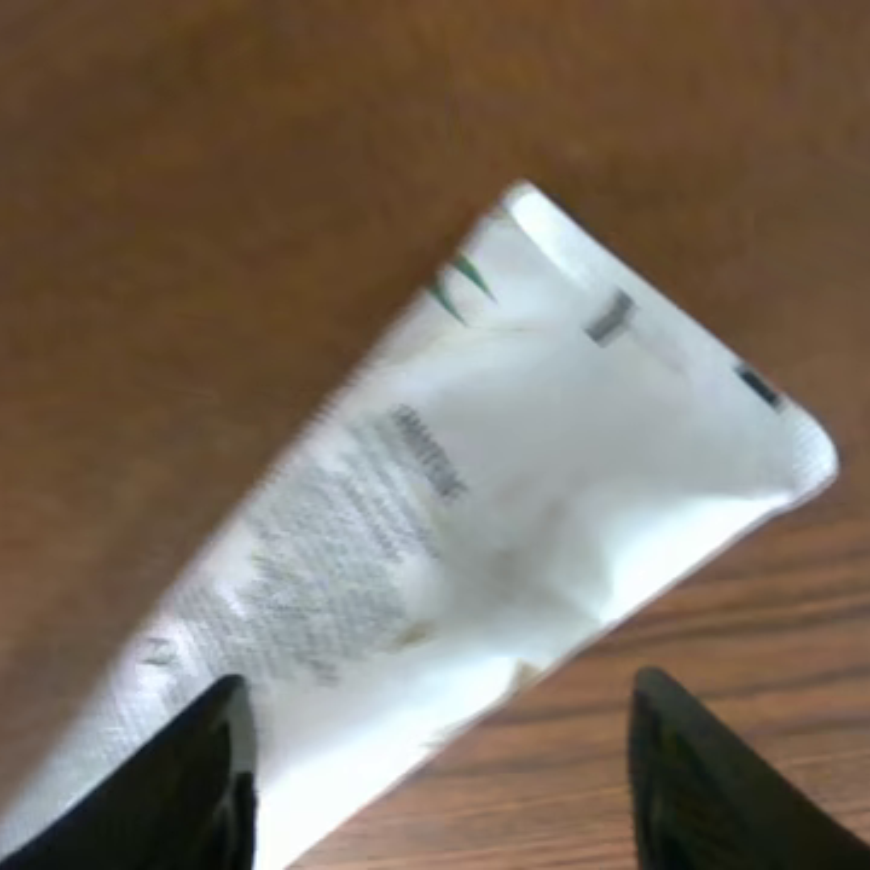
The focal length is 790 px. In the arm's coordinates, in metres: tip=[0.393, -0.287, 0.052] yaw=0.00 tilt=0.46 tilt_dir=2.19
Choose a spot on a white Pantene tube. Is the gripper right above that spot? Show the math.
White Pantene tube: pixel (549, 450)
Going straight down, the gripper lands at: (523, 591)
Offset right in the picture ≈ 0.004 m
Offset up in the picture ≈ 0.027 m
Picture right, in the arm's axes = (cos(yaw), sin(yaw)) = (cos(0.00), sin(0.00)) = (1.000, 0.000)
Picture up, in the arm's axes = (-sin(yaw), cos(yaw)) = (0.000, 1.000)
Move = offset right * picture right + offset up * picture up = 0.004 * (1.000, 0.000) + 0.027 * (0.000, 1.000) = (0.004, 0.027) m
New position = tip + move = (0.393, -0.287) + (0.004, 0.027) = (0.397, -0.260) m
Distance to move = sqrt(0.004^2 + 0.027^2) = 0.027 m
Lined up (within 0.02 m)? 0.027 >= 0.02, so no
